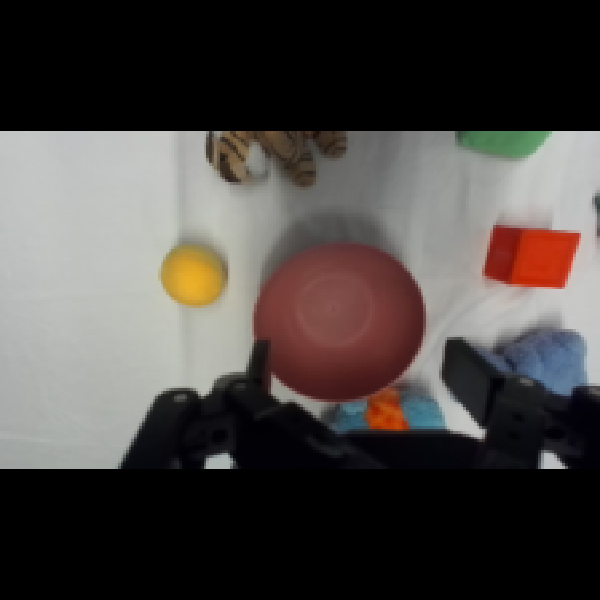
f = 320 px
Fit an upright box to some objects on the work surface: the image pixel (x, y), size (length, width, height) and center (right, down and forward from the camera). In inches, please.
- red block: [518, 255], [2.5, 2.2, 2.0], [9.4, -1.8, 13.5] in
- yellow ball: [194, 277], [2.4, 2.2, 2.4], [-4.2, -1.2, 13.7] in
- red bowl: [341, 322], [6.7, 6.6, 2.0], [1.7, 0.9, 14.4] in

